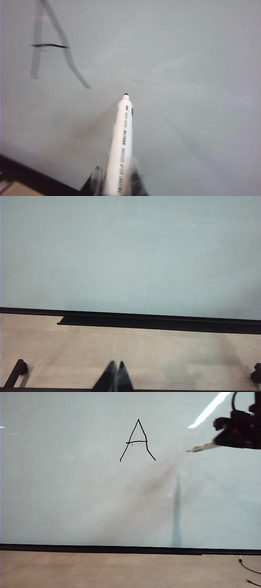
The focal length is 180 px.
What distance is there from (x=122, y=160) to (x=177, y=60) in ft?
0.393

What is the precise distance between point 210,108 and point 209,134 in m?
0.031

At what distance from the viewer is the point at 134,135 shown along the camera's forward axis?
0.827ft

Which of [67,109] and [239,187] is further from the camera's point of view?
[67,109]

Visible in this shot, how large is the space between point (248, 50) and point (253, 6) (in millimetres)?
34

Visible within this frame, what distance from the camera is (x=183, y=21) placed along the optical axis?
170 mm

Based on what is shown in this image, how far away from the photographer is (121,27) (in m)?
0.196

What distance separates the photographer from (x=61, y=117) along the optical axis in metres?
0.300

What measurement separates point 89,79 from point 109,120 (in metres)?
0.063

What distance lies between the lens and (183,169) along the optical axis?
24.0cm

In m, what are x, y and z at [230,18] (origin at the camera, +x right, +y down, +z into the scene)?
(0.081, -0.066, 0.156)

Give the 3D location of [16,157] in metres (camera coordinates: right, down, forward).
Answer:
(-0.270, 0.139, 0.432)

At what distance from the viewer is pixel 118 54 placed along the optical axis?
210 mm

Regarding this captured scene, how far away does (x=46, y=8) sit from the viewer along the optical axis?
0.730ft

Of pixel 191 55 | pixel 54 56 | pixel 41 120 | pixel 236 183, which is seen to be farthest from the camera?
pixel 41 120

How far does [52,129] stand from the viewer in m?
0.325

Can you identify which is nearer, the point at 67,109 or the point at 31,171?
the point at 67,109

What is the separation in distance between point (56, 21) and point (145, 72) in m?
0.126

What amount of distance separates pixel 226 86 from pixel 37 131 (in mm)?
326

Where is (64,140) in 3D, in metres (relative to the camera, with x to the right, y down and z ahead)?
(-0.119, 0.075, 0.324)

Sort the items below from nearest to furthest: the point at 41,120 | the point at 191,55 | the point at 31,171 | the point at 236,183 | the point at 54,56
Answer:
1. the point at 191,55
2. the point at 236,183
3. the point at 54,56
4. the point at 41,120
5. the point at 31,171

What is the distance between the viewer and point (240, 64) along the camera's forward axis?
16.6cm

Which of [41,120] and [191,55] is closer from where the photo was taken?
[191,55]
